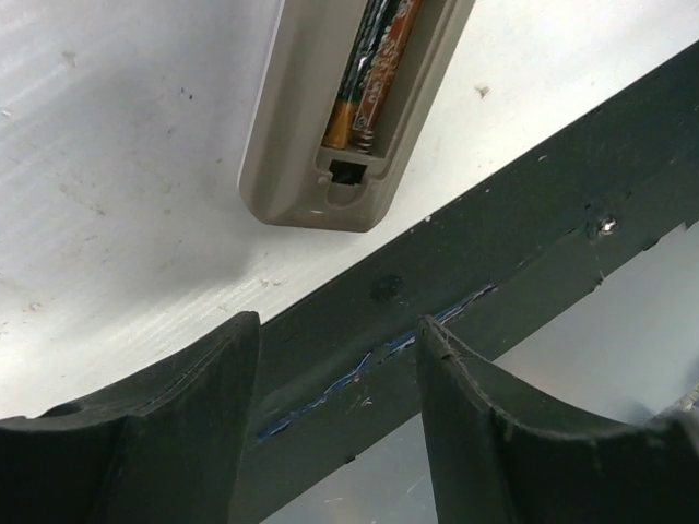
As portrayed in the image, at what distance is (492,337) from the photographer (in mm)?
265

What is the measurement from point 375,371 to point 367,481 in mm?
114

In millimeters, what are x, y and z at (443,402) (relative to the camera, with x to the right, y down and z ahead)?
(20, 30, 101)

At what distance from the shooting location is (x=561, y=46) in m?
0.168

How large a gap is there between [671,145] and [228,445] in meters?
0.250

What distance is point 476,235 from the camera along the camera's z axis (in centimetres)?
20.9

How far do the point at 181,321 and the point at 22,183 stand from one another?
0.216 ft

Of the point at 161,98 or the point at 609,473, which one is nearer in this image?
the point at 609,473

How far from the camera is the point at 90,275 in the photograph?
0.457 ft

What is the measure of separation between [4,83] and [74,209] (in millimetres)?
34

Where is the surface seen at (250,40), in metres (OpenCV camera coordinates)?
(-0.025, -0.057, 0.122)

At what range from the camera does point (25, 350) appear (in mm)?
144

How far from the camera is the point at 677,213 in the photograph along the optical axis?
11.04 inches

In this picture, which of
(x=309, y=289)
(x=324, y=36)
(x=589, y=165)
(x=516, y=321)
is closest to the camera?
(x=324, y=36)

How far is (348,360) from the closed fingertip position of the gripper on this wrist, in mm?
76

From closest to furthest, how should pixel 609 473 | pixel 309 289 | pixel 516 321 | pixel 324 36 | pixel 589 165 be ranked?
1. pixel 609 473
2. pixel 324 36
3. pixel 309 289
4. pixel 589 165
5. pixel 516 321

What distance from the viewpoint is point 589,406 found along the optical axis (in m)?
0.425

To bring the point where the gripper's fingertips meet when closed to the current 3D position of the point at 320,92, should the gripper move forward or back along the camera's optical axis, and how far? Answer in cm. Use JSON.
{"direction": "back", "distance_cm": 3.4}

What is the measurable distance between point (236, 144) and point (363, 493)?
262 millimetres

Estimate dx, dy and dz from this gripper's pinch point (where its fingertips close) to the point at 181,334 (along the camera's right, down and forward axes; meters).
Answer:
(-0.055, 0.007, 0.018)

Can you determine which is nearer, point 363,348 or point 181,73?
point 181,73

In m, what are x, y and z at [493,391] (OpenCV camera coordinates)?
(0.026, 0.023, 0.084)

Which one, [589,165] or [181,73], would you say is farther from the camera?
[589,165]

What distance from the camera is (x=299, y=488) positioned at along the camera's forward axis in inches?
10.48

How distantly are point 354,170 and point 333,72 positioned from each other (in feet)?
0.095

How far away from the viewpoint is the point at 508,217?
212 mm

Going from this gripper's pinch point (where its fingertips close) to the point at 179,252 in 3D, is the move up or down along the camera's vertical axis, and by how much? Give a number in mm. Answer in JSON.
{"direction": "up", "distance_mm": 22}
